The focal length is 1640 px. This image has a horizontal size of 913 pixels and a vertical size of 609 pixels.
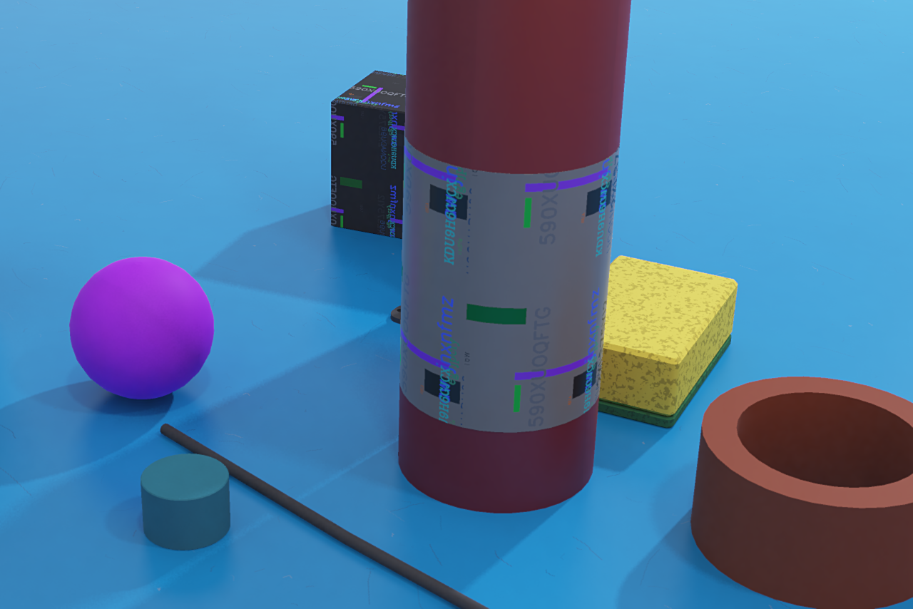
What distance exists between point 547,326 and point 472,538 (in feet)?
0.311

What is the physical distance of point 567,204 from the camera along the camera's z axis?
64.3 cm

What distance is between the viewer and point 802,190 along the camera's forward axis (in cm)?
104.6

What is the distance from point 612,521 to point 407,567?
9.7 cm

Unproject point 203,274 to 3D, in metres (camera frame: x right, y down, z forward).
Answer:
(-0.139, -0.017, 0.904)

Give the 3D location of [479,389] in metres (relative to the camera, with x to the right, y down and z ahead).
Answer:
(0.010, 0.035, 0.674)

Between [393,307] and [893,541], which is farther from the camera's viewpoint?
[393,307]

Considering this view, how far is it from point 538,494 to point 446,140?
16.3 cm

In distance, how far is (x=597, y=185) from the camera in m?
0.650

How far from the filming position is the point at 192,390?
786mm

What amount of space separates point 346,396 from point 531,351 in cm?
14.8

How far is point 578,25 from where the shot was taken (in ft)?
2.004

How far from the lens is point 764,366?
82.8 cm

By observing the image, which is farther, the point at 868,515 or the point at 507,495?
the point at 507,495

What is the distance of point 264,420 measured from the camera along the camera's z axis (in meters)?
0.763

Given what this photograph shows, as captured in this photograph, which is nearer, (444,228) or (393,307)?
(444,228)

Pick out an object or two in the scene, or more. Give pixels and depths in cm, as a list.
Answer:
- sponge (661, 338): 77.1 cm

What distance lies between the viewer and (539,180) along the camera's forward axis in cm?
63.4
